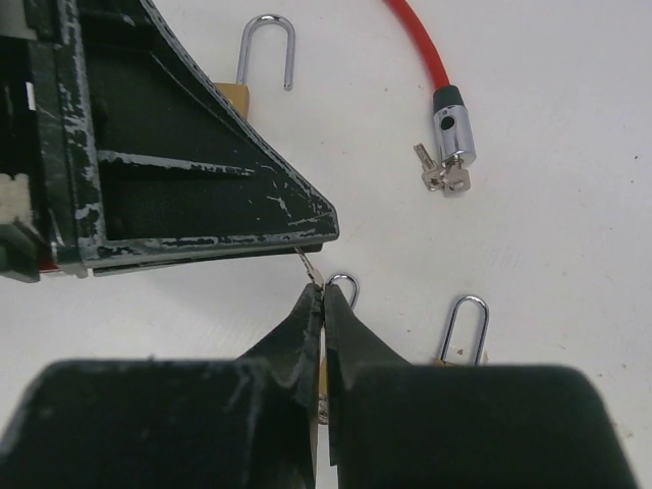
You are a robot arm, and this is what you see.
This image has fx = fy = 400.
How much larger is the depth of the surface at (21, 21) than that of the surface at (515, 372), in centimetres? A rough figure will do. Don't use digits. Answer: Five centimetres
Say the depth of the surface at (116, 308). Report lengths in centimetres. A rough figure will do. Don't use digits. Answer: Twenty-eight centimetres
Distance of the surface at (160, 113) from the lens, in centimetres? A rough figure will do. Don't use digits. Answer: Eleven centimetres
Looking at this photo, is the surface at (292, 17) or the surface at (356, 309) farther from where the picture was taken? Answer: The surface at (292, 17)
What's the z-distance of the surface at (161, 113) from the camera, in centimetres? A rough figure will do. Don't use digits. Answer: Eleven centimetres
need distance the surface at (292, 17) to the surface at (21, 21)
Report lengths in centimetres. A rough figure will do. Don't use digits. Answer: Thirty-one centimetres
